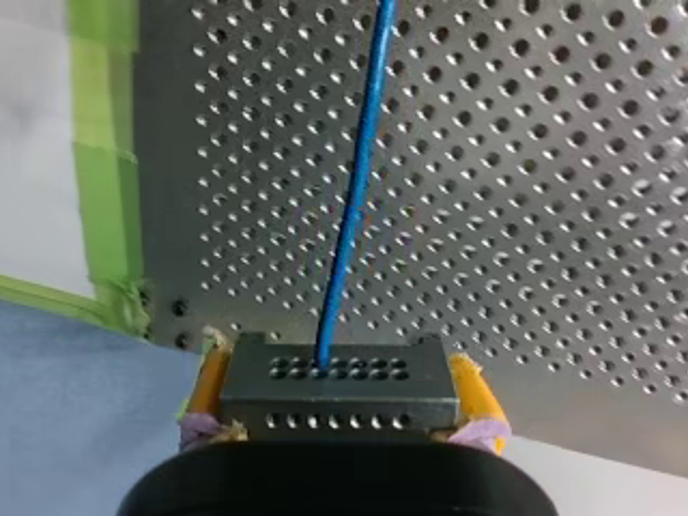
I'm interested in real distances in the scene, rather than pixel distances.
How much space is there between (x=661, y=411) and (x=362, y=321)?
202 mm

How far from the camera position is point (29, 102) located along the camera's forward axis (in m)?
0.411

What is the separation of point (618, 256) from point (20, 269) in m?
0.422

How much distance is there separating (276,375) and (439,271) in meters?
0.300

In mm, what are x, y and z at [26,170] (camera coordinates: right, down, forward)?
(-216, -59, 440)

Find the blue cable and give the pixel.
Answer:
[353, 181]

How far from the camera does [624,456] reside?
44.9 cm

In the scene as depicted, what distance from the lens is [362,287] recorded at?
42.8 cm

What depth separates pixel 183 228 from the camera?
434mm

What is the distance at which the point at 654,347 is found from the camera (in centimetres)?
40.6

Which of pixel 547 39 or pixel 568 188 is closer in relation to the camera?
pixel 547 39

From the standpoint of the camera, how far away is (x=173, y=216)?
0.430 m

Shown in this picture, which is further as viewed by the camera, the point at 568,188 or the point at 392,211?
the point at 392,211

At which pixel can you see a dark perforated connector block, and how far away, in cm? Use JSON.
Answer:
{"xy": [340, 396], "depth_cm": 11.0}

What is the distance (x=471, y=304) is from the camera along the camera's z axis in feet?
1.359

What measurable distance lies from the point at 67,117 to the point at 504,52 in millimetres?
267

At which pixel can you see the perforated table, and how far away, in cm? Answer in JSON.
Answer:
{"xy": [570, 162], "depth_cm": 35.5}

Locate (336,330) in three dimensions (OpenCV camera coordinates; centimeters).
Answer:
(-0.5, 5.0, 45.0)

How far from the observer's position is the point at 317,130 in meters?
0.379

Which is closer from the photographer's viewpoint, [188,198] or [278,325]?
[188,198]
